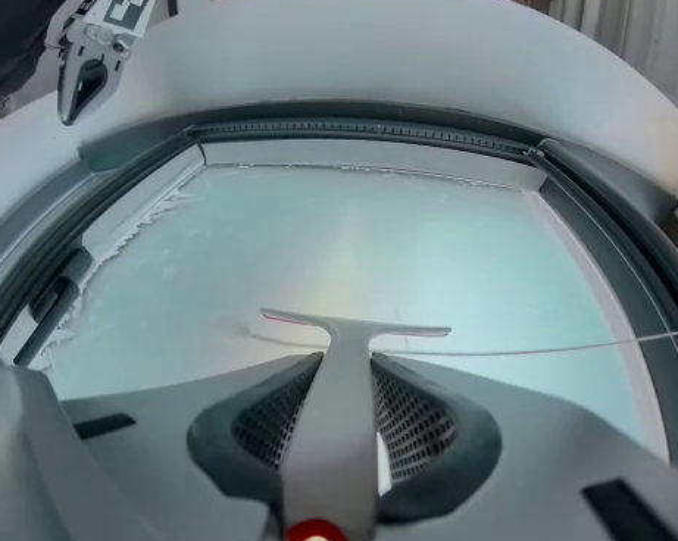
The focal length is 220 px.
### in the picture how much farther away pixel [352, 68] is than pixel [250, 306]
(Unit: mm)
127 millimeters.

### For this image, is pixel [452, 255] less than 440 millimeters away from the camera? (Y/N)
Y.

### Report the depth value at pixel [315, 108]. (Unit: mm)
368 millimeters.

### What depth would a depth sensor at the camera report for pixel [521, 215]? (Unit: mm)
303 millimeters.

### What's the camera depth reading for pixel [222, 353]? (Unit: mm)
171 millimeters.

